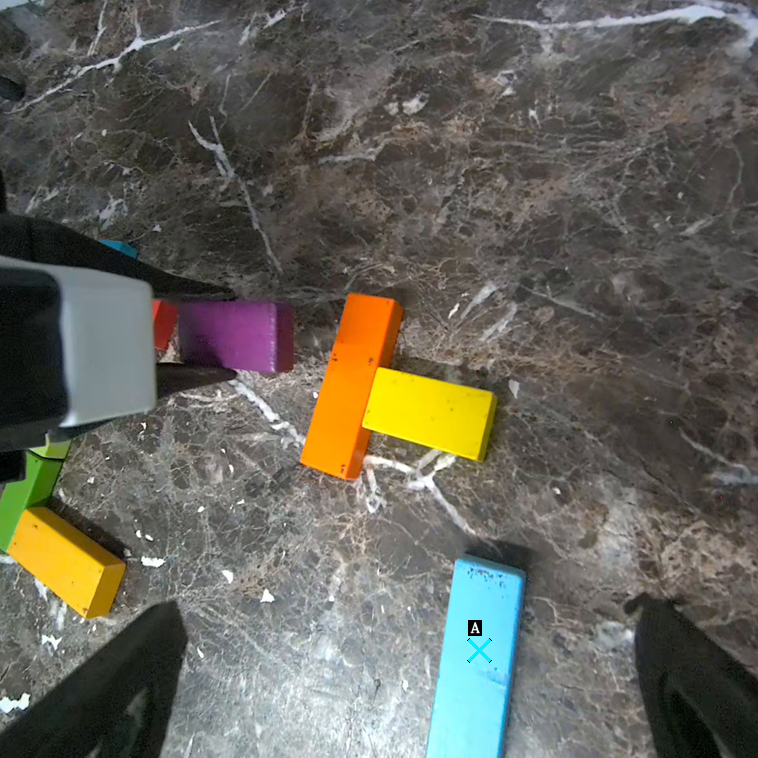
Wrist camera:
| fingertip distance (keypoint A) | 0.11 m. |
